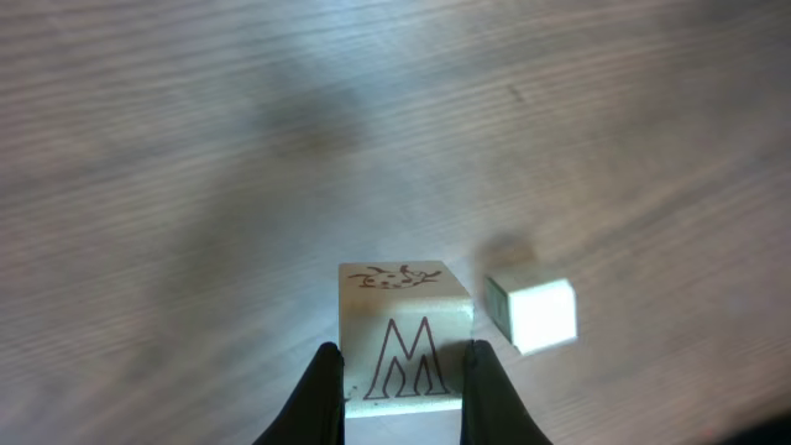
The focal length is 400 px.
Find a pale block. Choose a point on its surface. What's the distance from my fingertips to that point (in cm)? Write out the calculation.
Where the fingertips would meet: at (393, 365), depth ~ 9.5 cm
Pale block: at (404, 298), depth ~ 9.2 cm
Forward = object depth - fingertip depth = 9.2 - 9.5 = -0.3 cm
Right of the fingertips ~ 0.3 cm
Down from the fingertips ~ -1.7 cm
Total distance = sqrt(forward**2 + right**2 + down**2) = sqrt((-0.3)**2 + 0.3**2 + (-1.7)**2) = 1.8 cm
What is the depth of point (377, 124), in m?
0.18
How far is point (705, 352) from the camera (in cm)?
26.0
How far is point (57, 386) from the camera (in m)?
0.18
